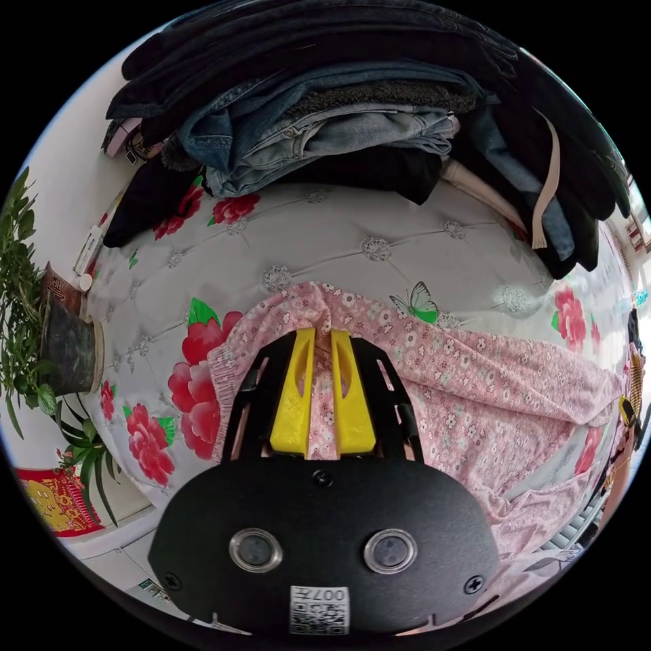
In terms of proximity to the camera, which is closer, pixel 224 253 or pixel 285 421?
pixel 285 421

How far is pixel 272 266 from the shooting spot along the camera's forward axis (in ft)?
0.73

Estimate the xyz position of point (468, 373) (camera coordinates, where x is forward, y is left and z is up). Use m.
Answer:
(0.165, -0.148, -0.044)

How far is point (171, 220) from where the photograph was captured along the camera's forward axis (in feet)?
0.90

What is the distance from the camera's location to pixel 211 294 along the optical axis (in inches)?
8.87

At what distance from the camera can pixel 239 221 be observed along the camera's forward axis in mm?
246

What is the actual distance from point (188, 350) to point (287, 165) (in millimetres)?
272

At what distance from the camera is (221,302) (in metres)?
0.22

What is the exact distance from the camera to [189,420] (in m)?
0.20

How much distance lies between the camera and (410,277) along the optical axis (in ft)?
0.68

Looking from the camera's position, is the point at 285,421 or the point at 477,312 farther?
the point at 477,312

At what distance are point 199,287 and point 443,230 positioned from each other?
1.155ft

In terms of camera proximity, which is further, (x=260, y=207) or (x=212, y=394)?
(x=260, y=207)

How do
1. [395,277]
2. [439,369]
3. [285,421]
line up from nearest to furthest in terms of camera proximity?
[285,421], [439,369], [395,277]

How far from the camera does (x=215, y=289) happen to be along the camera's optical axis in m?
0.23

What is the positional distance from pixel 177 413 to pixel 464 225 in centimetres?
50.1

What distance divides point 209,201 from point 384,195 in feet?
1.01

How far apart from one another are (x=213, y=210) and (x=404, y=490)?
0.40 meters

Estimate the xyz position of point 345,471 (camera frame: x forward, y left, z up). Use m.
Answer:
(0.048, -0.005, -0.042)

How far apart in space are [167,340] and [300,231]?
0.25 meters

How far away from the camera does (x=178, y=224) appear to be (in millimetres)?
266

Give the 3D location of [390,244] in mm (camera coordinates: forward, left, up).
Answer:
(217, -79, 109)

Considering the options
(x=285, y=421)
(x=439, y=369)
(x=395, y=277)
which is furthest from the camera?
(x=395, y=277)
